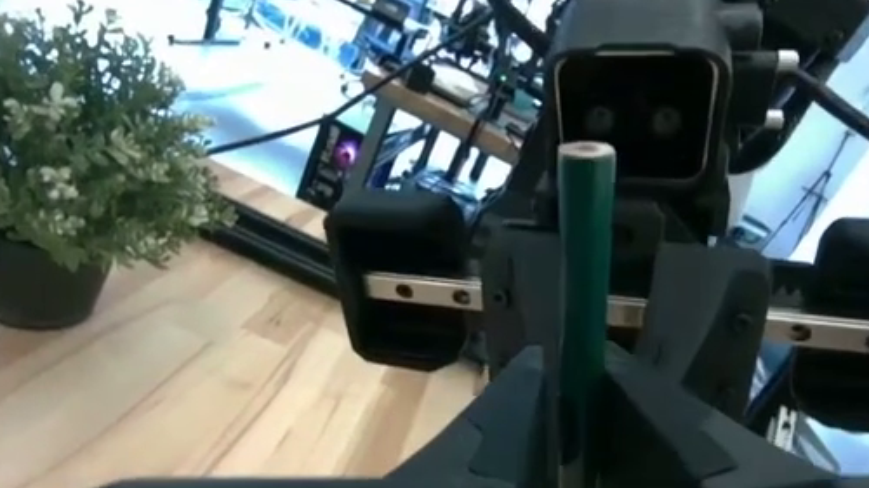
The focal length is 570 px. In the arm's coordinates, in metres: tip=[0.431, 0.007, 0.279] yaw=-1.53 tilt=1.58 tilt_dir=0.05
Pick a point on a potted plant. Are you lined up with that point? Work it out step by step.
Potted plant: at (84, 186)
Spot straight below the gripper: below the picture
Error right in the picture ~ -0.233 m
Error up in the picture ~ 0.227 m
Picture right, in the arm's axes = (cos(yaw), sin(yaw)) = (cos(-1.53), sin(-1.53)) = (0.041, -0.999)
Picture up, in the arm's axes = (-sin(yaw), cos(yaw)) = (0.999, 0.041)
Move = error right * picture right + error up * picture up = -0.233 * (0.041, -0.999) + 0.227 * (0.999, 0.041) = (0.217, 0.242) m
New position = tip + move = (0.431, 0.007) + (0.217, 0.242) = (0.648, 0.249) m
Distance to move = sqrt(0.217**2 + 0.242**2) = 0.325 m
Lined up (within 0.02 m)? 0.325 >= 0.02, so no
